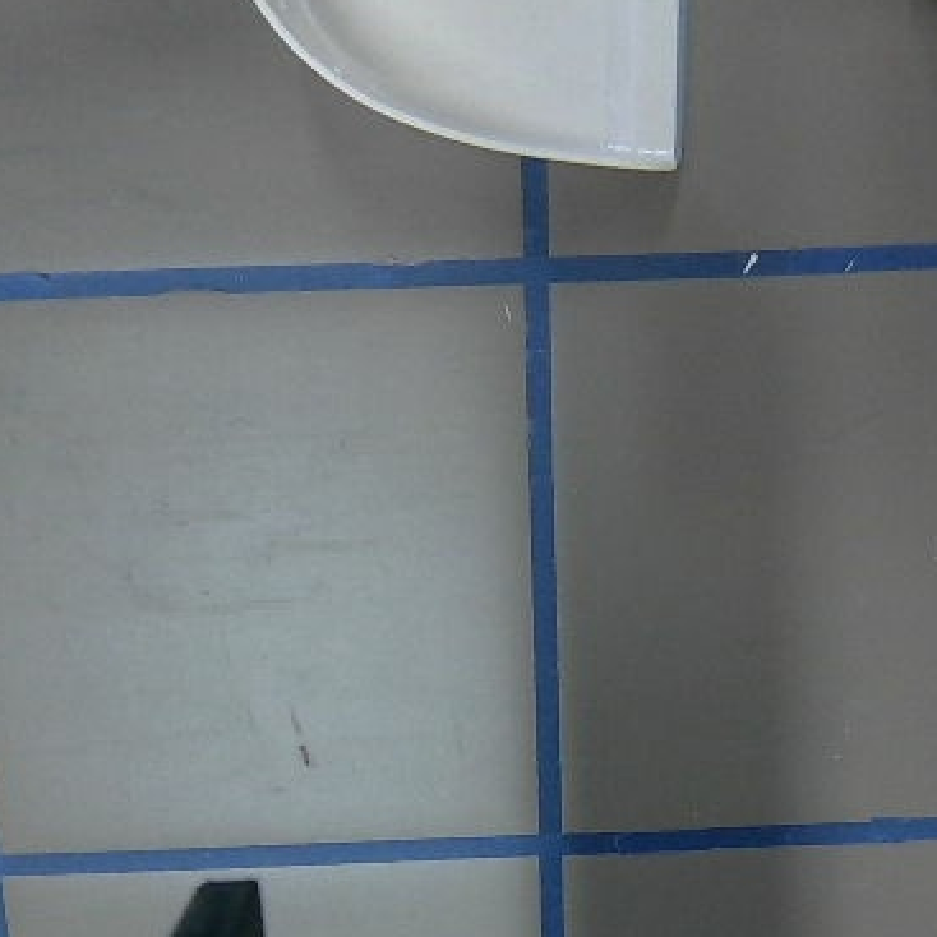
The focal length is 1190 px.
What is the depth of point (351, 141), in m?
0.449
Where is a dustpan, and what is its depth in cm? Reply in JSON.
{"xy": [552, 72], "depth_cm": 44.2}
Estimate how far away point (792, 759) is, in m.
0.502
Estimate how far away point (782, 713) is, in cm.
49.8
